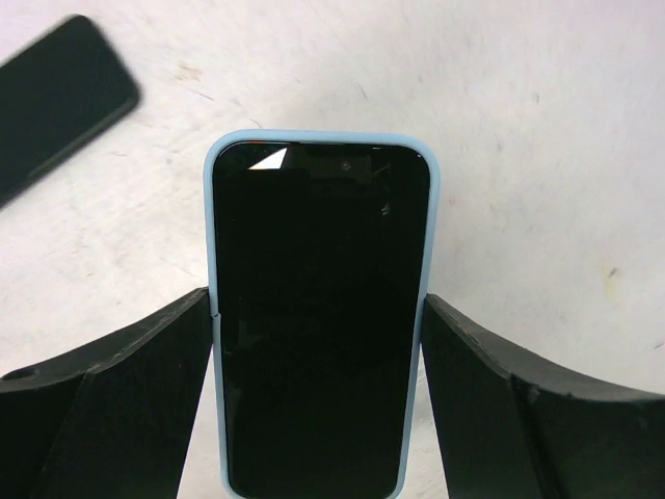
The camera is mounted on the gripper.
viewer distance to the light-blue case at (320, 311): 143 millimetres
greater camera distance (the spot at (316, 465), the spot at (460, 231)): the spot at (460, 231)
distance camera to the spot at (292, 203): 135 millimetres
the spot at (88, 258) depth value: 265 millimetres
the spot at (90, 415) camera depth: 72 millimetres
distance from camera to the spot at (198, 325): 129 millimetres
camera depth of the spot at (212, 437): 261 millimetres
